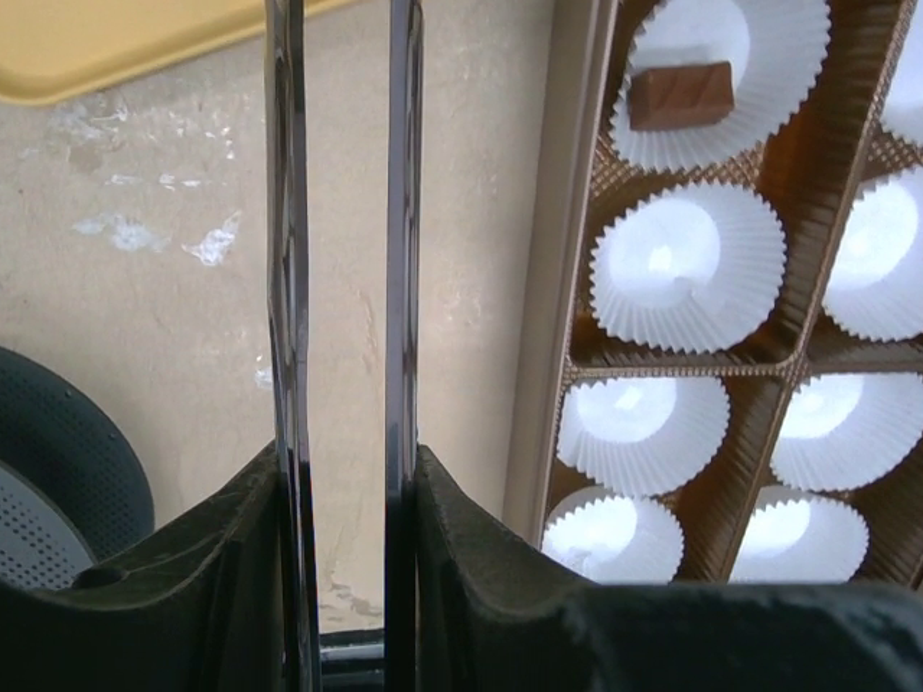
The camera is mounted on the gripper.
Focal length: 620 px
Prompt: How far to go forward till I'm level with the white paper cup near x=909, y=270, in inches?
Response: Approximately 4.7 inches.

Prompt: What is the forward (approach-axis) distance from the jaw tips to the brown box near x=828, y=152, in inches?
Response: Approximately 4.8 inches.

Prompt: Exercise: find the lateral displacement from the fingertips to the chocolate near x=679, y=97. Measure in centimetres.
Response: Right 11.7 centimetres.

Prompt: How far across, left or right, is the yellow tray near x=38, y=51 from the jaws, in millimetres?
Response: Left 119 millimetres.

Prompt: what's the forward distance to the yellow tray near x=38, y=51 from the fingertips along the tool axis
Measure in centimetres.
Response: Approximately 15.0 centimetres.

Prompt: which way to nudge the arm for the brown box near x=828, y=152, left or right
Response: Right.

